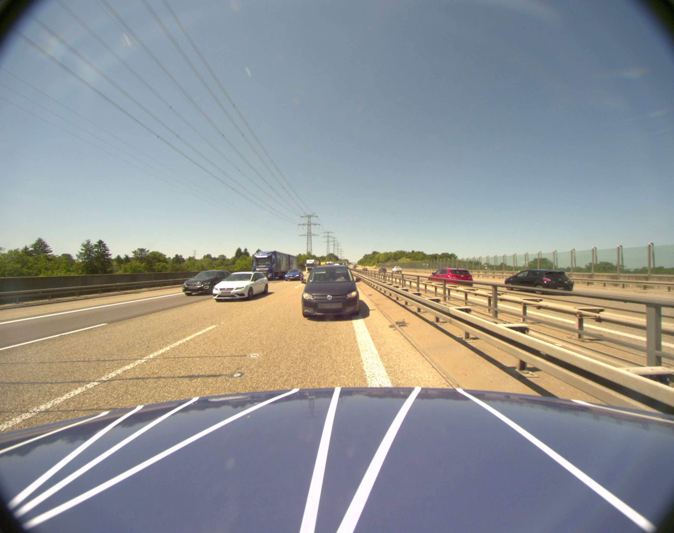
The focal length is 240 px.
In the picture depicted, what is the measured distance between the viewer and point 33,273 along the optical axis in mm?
77254

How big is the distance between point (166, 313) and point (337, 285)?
7093 millimetres

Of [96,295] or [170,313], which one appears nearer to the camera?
[170,313]

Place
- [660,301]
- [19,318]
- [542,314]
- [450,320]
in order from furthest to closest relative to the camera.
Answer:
1. [660,301]
2. [19,318]
3. [542,314]
4. [450,320]

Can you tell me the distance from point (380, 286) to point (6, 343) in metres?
11.6

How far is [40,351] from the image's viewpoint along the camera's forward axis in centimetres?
522

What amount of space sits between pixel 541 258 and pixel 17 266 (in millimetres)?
129883

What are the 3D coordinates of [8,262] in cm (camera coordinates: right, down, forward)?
(-10147, -206, 7287)

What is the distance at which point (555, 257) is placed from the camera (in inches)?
1043

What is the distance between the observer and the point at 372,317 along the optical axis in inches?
303

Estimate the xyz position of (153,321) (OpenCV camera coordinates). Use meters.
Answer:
(-6.32, 1.78, 8.10)

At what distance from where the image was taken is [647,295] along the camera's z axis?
1575cm

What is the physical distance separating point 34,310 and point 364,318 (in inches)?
627

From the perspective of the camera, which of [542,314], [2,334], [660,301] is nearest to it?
[542,314]

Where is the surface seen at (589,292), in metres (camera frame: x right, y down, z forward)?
(11.84, 1.08, 11.18)

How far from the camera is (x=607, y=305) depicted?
11.0 meters

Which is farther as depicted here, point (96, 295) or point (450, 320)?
point (96, 295)

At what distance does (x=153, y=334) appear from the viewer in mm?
6401

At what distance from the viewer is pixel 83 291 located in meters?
14.5

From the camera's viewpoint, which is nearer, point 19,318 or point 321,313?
point 321,313

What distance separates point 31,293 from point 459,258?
54188 millimetres

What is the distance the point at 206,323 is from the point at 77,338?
292 cm

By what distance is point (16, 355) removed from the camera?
4984 millimetres
